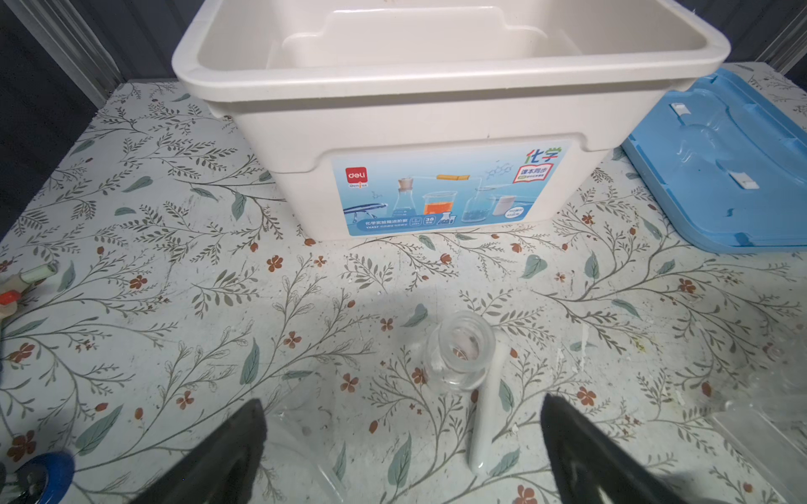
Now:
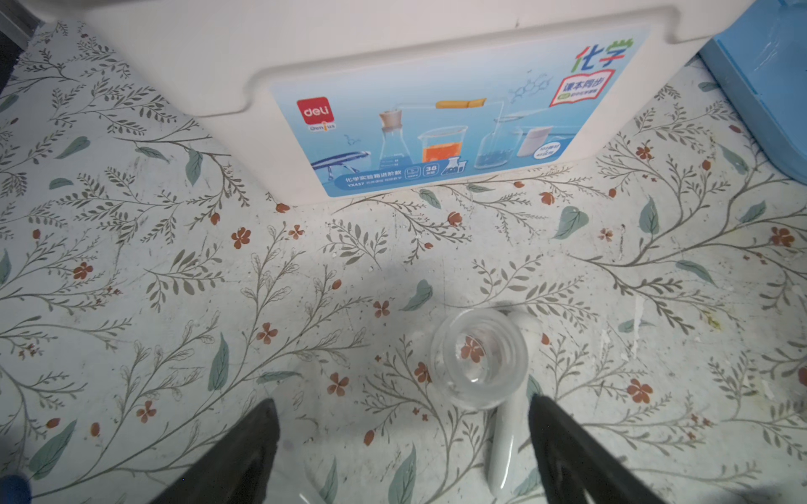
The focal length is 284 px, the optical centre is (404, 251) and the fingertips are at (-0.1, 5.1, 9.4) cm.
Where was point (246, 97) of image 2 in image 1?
[314, 163]
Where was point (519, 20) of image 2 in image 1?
[489, 134]
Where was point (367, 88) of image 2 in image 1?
[393, 164]
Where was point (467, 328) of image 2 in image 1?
[455, 325]
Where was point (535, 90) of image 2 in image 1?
[502, 172]
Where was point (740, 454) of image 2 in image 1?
[662, 446]
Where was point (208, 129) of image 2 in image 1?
[278, 180]
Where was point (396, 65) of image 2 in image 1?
[414, 152]
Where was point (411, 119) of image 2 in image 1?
[419, 185]
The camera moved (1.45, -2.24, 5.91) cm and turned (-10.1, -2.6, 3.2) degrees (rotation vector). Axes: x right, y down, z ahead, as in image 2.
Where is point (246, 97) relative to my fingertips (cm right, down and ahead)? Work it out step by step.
In image 1: (314, 163)
Lens distortion: small
With the camera's turn undone = (314, 163) rotated by (10.1, 2.6, -3.2) degrees = (316, 111)
Disparity in x = 316 − 246 = 70 px
Pixels from centre = 316 − 404 = -88 px
Depth = (focal length × move right − pixels from centre × move ahead) / disparity = (284 × 1.45 − (-88) × 5.91) / 70 = (411.8 − (-520.08)) / 70 = 931.88 / 70 = 13.3 cm
Right of the camera ≈ -7.4 cm
Down from the camera ≈ -6.8 cm
From the fingertips = (right, down, depth) − fingertips = (-7.4, -6.8, 13.3) − (-0.1, 5.1, 9.4) = (-7.3, -11.9, 3.9) cm
Would closing now pinch that exact spot? no
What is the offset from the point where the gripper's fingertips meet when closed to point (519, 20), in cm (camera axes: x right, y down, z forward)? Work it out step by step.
In image 1: (489, 134)
Lens distortion: small
With the camera's turn undone = (489, 134) rotated by (10.1, 2.6, -3.2) degrees = (503, 62)
Disparity in y = 62 − 20 = 42 px
Pixels from centre = 62 − 251 = -189 px
Depth = (focal length × move down − pixels from centre × move ahead) / disparity = (284 × (-2.24) − (-189) × 5.91) / 42 = (-636.16 − (-1116.99)) / 42 = 480.83 / 42 = 11.4 cm
Right of the camera ≈ 4.7 cm
Down from the camera ≈ -8.7 cm
From the fingertips = (right, down, depth) − fingertips = (4.7, -8.7, 11.4) − (-0.1, 5.1, 9.4) = (4.8, -13.8, 2.0) cm
Would closing now pinch that exact spot? no
